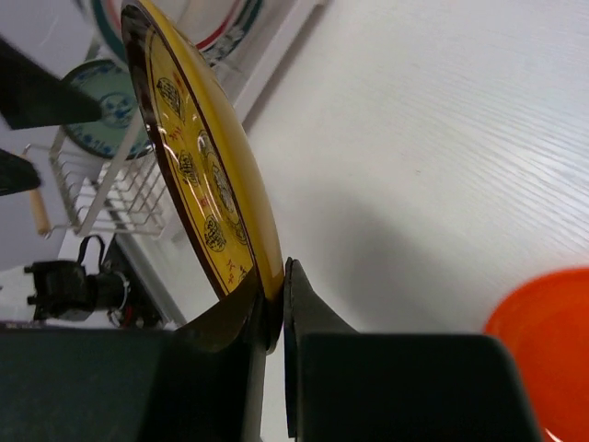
closest to cam between the surface at (433, 77) and the surface at (306, 251)?
Out of the surface at (433, 77) and the surface at (306, 251), closest to the camera is the surface at (433, 77).

How far are the surface at (248, 321) and the surface at (10, 158) from each other, in centimeters?
The surface at (248, 321) and the surface at (10, 158) are 17.9 centimetres apart.

What distance separates the surface at (10, 158) from the camera, in centimeters?
From the viewpoint of this photo, the surface at (10, 158) is 18.4 centimetres away.

Please tell me the depth of the surface at (4, 200) as seen from the camera. I need it in centimeters.
Along the camera's viewing axis, the surface at (4, 200) is 70.5 centimetres out.

